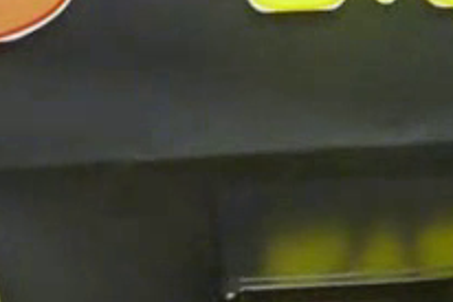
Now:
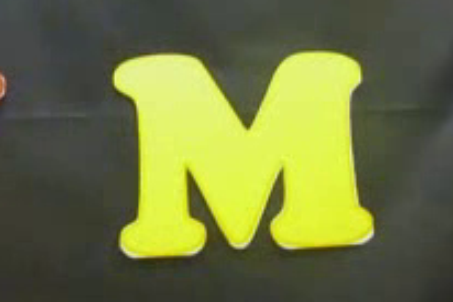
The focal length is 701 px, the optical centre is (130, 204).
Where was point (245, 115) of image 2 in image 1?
out of view
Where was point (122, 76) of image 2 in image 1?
out of view
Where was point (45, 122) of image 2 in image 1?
out of view
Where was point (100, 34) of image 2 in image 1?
out of view
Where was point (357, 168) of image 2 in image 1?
out of view
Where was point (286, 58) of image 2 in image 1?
out of view
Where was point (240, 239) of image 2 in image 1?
out of view
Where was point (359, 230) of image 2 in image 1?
out of view
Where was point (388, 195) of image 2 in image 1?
out of view
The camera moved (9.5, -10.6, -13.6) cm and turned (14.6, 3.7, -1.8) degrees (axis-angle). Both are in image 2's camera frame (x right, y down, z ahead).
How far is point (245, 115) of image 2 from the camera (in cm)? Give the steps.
Match in image 1: out of view, so can't triangulate
Depth by eye ≈ 90.0 cm
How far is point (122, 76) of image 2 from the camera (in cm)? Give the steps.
Match in image 1: out of view, so can't triangulate
Depth by eye ≈ 90.6 cm
